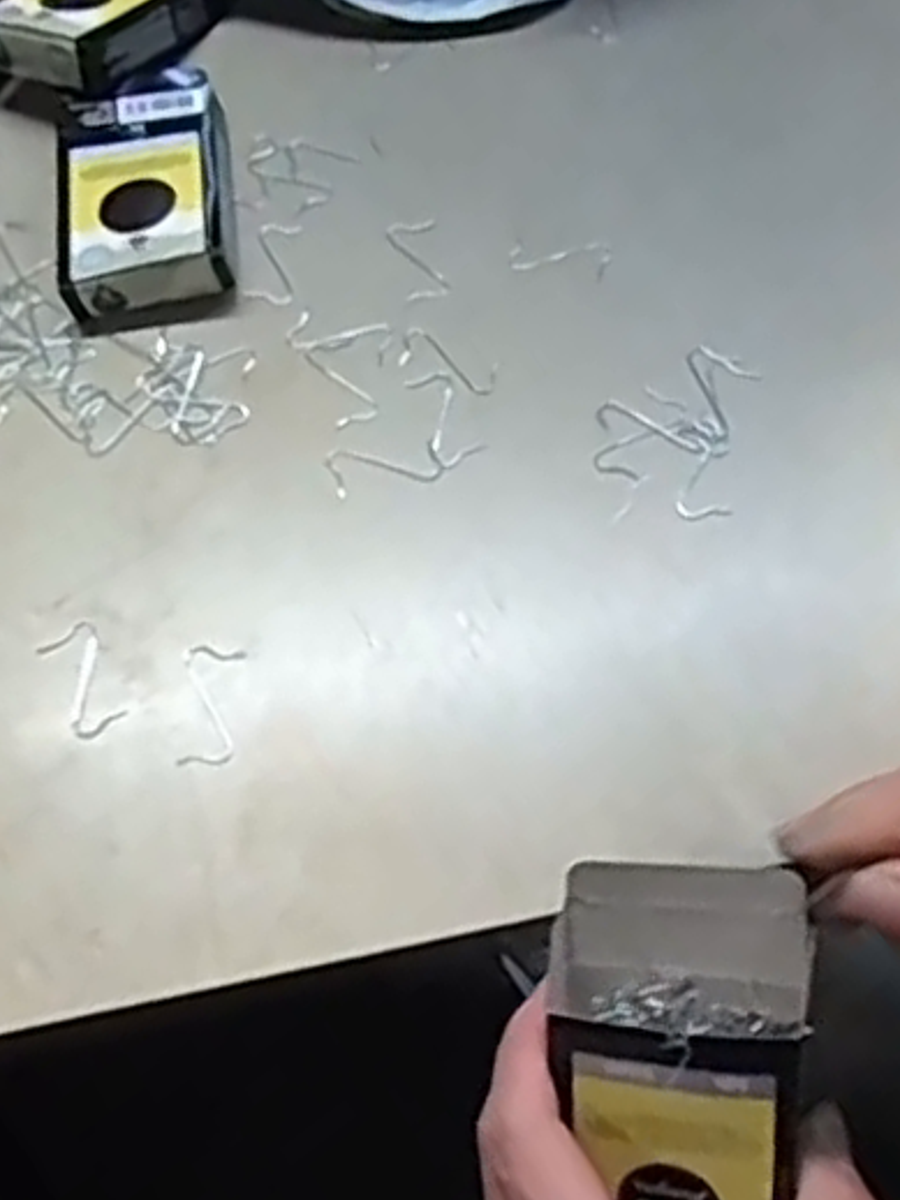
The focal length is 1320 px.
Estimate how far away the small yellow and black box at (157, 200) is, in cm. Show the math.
Opposite edges: (143, 81), (143, 322)
Physical span ≈ 8.4 cm
Span in pixels = 322 - 81 = 241 px
Distance = focal length * physical span / span in pixels = 1320 * 8.4 / 241 = 46.0 cm
